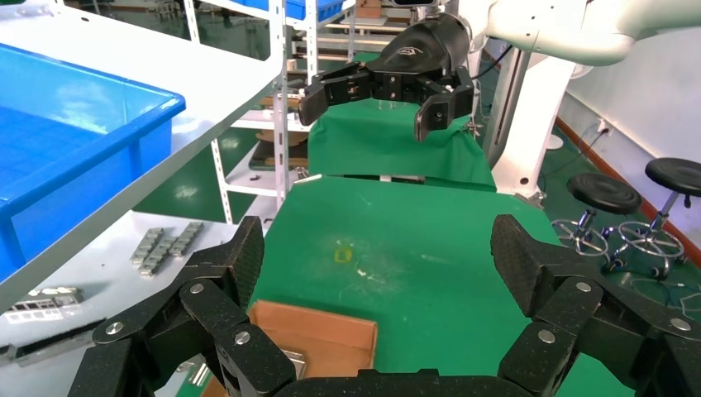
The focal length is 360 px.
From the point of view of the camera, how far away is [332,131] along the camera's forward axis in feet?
4.406

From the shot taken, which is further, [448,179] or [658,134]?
[658,134]

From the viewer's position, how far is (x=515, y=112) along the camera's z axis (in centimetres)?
172.9

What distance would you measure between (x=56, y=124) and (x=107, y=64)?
0.812 ft

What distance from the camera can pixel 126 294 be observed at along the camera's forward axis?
717mm

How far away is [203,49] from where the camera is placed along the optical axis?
669 mm

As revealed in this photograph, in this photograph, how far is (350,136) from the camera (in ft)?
4.411

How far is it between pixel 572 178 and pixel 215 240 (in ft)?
5.659

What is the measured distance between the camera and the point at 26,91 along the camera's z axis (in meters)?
0.390

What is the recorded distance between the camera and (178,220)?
36.67 inches

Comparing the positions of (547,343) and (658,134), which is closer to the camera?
(547,343)

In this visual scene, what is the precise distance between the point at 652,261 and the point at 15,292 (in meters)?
2.543

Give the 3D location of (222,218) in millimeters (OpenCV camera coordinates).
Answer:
(-758, 93, 2119)

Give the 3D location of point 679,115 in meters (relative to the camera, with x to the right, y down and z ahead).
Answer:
(1.955, -0.523, 2.128)

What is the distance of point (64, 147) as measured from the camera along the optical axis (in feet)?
1.195

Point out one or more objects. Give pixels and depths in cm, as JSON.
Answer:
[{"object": "box", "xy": [315, 336], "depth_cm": 51.6}]

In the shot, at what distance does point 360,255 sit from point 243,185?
1153 mm
